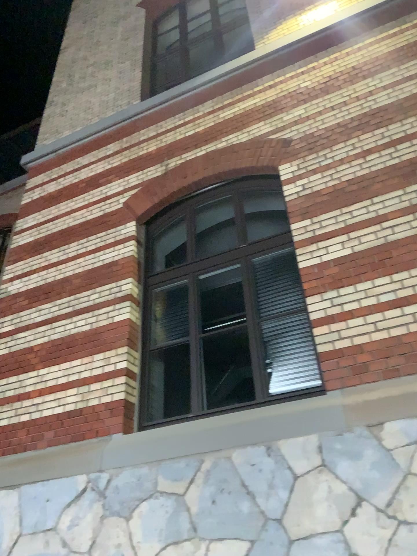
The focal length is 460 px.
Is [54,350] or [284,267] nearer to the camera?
[284,267]

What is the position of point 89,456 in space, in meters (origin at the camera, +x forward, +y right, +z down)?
(3.69, -0.95, 1.42)

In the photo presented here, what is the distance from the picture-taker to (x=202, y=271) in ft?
15.4

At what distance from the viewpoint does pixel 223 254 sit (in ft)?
15.4

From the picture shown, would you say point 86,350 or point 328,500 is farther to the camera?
point 86,350

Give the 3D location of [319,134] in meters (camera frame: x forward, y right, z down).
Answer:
(4.63, 1.12, -1.44)

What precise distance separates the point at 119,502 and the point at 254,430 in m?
1.13

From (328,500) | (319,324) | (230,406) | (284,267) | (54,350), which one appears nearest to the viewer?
(328,500)

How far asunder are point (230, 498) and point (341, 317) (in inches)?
59.3

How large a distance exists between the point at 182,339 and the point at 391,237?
2.06 meters

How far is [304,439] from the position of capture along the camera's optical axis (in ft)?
10.0

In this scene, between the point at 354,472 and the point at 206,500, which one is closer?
the point at 354,472

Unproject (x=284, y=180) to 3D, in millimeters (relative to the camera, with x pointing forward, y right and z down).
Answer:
(4537, 750, -959)

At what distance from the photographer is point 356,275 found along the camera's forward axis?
3637mm

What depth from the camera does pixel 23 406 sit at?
4.38 metres

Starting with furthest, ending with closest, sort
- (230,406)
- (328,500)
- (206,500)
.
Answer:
(230,406) > (206,500) > (328,500)

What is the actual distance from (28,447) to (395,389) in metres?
3.13

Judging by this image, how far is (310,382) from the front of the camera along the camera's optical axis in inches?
143

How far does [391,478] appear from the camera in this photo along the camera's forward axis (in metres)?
2.74

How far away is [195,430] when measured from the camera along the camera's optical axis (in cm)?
340

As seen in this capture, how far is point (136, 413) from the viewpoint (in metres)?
4.59

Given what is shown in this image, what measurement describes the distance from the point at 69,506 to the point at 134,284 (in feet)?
6.75

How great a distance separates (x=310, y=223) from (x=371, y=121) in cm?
126
